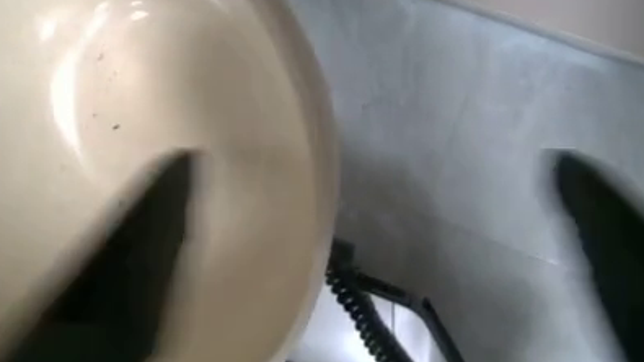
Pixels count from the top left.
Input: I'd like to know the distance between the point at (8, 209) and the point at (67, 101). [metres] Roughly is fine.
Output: 0.04 m
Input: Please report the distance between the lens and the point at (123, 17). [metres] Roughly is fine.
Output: 0.16 m
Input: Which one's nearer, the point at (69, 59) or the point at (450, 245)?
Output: The point at (69, 59)
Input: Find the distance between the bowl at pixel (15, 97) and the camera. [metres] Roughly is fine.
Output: 0.16 m
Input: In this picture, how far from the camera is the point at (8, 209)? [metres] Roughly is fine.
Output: 0.16 m
